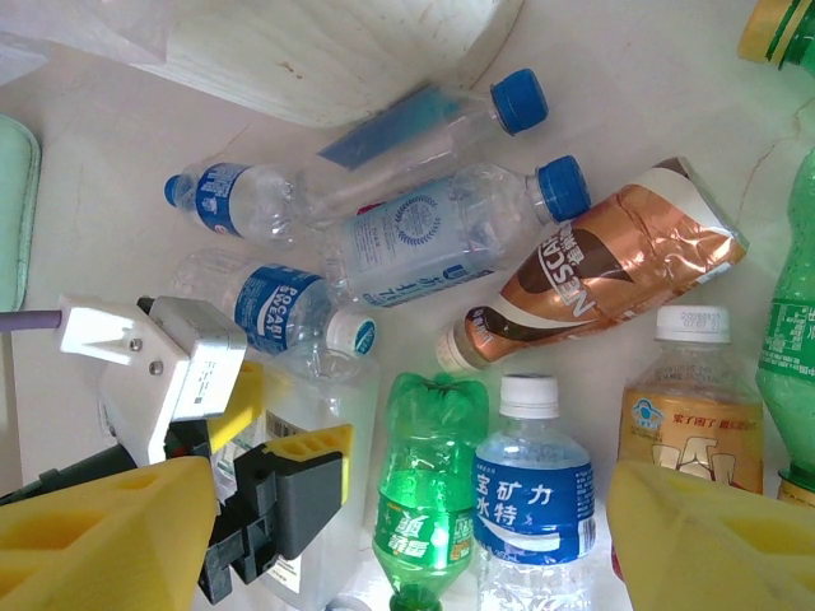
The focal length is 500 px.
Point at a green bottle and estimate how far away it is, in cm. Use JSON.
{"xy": [439, 414], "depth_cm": 28.0}
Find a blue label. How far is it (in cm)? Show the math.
Position in the image: (532, 512)
Opposite edges: (476, 511), (592, 511)
Apparent span = 592 - 476 = 116 px
Real span ≈ 5.7 cm
Depth = focal length * real span / apparent span = 500 * 5.7 / 116 = 24.6 cm
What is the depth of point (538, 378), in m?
0.259
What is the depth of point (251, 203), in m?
0.348
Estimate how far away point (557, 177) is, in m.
0.255
